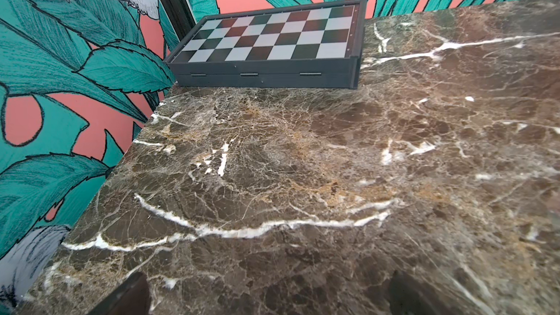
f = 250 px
Input: Do the fingers need to come up or go down in the wrist cam's view to aim at the folded chessboard seen at <271, 42>?
Output: up
Input: The folded chessboard seen at <271, 42> — how far ahead of the fingertips along the approach axis? A rough figure will do.
Output: 0.26 meters
